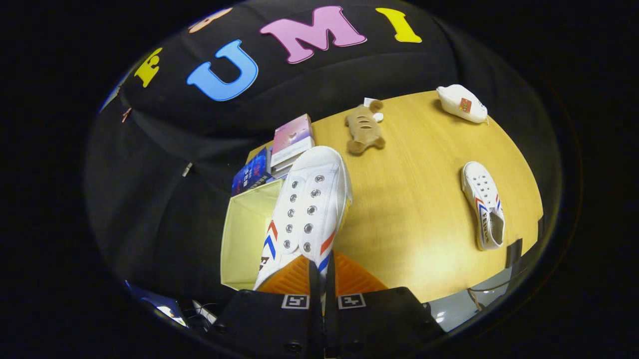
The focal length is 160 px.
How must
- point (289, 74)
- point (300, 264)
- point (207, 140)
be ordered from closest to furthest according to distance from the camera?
point (300, 264) < point (289, 74) < point (207, 140)

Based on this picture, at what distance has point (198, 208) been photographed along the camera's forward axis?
0.806m

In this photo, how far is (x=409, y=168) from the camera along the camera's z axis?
0.397m

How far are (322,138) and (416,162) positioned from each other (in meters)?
0.375

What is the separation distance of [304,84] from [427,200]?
670mm

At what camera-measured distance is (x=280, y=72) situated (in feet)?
1.640

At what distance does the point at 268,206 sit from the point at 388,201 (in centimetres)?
32.3

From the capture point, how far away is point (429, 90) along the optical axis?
1.891 feet

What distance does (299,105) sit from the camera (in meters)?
0.665

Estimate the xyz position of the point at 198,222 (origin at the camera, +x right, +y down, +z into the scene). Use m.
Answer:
(-0.775, 0.261, 0.771)

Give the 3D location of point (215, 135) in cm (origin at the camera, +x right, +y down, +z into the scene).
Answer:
(-61.3, -32.9, 74.4)

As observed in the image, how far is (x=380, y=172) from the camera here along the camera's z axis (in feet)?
1.416

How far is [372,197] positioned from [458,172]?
25.3 centimetres

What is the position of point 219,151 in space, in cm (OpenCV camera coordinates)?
(-65.0, -24.8, 85.7)

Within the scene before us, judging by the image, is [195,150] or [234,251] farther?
[195,150]

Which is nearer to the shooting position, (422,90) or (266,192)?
(266,192)

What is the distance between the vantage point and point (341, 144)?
1.839 ft

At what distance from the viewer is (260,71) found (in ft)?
1.566

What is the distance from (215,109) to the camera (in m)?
0.600

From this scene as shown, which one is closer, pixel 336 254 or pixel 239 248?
pixel 336 254

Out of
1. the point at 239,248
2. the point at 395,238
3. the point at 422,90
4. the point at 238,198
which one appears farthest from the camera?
the point at 422,90

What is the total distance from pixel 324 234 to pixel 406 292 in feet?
0.269

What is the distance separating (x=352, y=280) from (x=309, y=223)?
0.067 m
